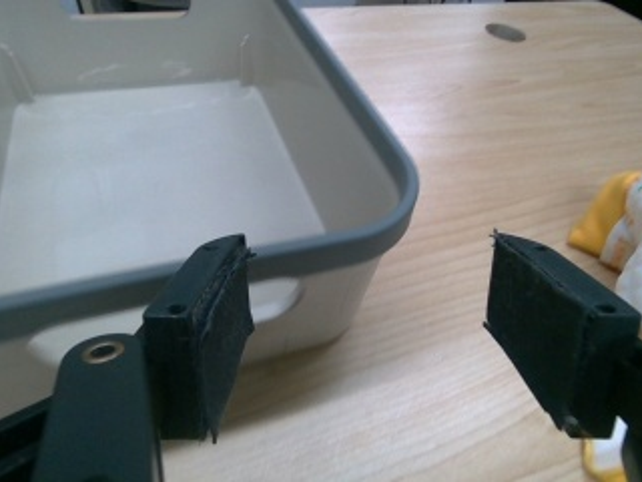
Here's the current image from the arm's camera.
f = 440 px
Which is the more distant of the bin at x=129, y=201 and the surface at x=29, y=324?
(1) the bin at x=129, y=201
(2) the surface at x=29, y=324
1
If I drew a straight line from the bin at x=129, y=201 to the surface at x=205, y=304, how long would it be?
(1) 0.11 metres
(2) 0.22 metres
2
Determine whether the surface at x=205, y=304 is positioned farther from the camera than the surface at x=209, y=149.
(1) No
(2) Yes
1
Distance, the surface at x=500, y=133 to the surface at x=372, y=424?
(1) 0.42 metres
(2) 0.27 metres
(3) 0.18 metres
(4) 0.12 metres
2
Less than 0.4 metres between the lens and the surface at x=287, y=420?
(1) Yes
(2) No
1
Is distance camera to the surface at x=500, y=133 smaller than 0.85 metres?
(1) No
(2) Yes
2
Farther one, the surface at x=303, y=37 or the surface at x=372, y=424?
(1) the surface at x=303, y=37
(2) the surface at x=372, y=424
1
